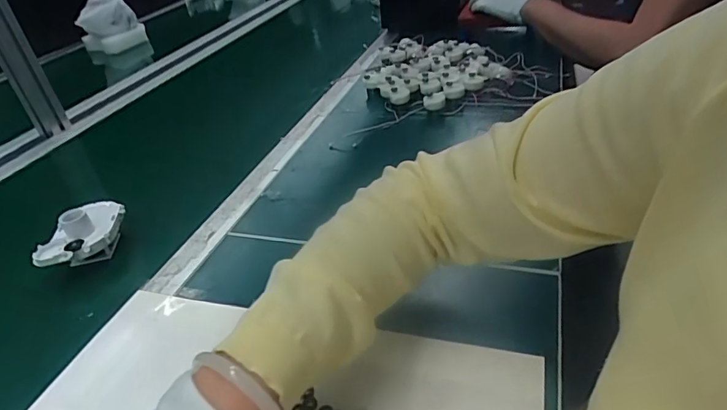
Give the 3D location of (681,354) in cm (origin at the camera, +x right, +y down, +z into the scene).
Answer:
(13.8, 6.5, 20.7)

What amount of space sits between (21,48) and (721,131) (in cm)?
88.7

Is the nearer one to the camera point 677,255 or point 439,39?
point 677,255

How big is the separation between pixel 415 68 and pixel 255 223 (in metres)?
0.423

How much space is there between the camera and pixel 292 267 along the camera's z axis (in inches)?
12.05

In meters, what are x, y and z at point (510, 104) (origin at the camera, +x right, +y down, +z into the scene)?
(0.218, -0.149, 0.710)

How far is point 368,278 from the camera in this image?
32.0cm

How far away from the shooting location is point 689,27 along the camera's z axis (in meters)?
0.232

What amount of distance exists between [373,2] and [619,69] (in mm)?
1070

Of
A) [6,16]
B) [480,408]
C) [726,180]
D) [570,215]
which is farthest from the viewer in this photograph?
[6,16]

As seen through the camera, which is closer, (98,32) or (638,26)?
(638,26)

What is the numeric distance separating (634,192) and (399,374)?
20.7cm

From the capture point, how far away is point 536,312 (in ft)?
1.259

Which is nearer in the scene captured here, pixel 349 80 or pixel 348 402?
pixel 348 402

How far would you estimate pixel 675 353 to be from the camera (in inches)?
8.30

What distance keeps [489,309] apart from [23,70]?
0.789 meters

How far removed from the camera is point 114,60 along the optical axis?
3.865 ft

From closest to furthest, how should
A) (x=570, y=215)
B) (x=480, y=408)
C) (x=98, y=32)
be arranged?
(x=570, y=215), (x=480, y=408), (x=98, y=32)

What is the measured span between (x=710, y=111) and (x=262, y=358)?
9.49 inches

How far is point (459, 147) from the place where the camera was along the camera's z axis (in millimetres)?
343

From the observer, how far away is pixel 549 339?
0.366 meters

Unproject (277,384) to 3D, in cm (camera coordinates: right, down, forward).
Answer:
(-4.6, 9.6, 25.6)

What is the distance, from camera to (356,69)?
2.906 feet
